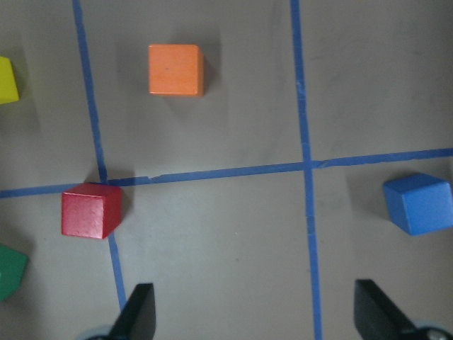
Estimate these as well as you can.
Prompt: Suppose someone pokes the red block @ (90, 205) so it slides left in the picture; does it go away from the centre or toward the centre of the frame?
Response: Away from the centre

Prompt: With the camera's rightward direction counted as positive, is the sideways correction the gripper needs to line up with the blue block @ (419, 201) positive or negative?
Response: Positive

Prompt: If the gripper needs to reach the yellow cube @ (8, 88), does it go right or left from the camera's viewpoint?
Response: Left

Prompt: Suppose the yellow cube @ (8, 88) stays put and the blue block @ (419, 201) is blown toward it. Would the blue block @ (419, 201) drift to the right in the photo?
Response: No

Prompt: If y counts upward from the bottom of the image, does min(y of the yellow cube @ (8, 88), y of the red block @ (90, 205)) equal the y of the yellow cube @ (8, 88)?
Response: No

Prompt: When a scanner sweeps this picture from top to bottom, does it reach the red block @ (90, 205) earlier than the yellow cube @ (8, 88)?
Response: No

